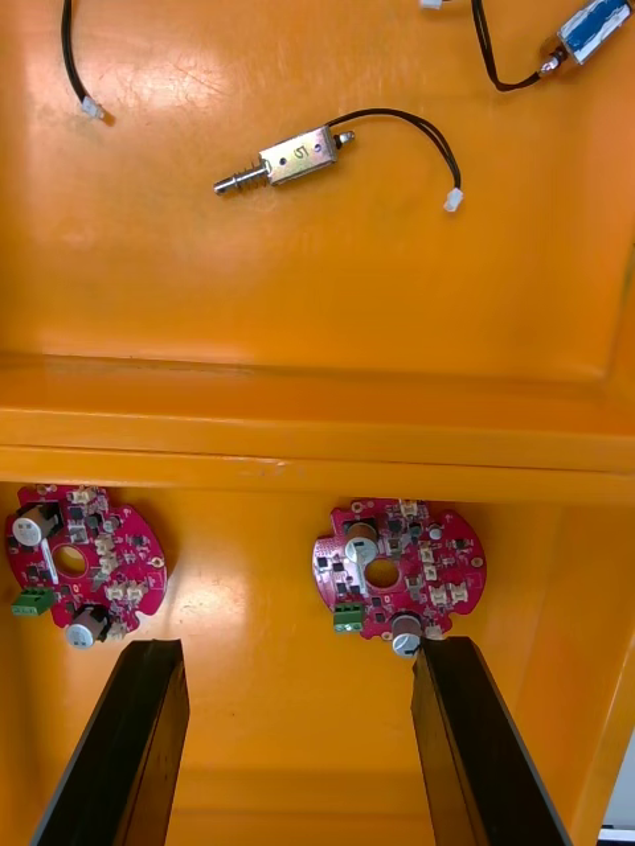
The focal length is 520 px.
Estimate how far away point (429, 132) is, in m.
0.22
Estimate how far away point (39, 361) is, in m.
0.24
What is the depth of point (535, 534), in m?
0.28
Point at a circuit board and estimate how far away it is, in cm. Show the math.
Location: (376, 562)
Edges: (314, 569), (486, 569)
Size in pixels = 486 - 314 = 172 px
Physical size ≈ 9.1 cm
Depth = focal length * physical size / size in pixels = 520 * 9.1 / 172 = 27.5 cm
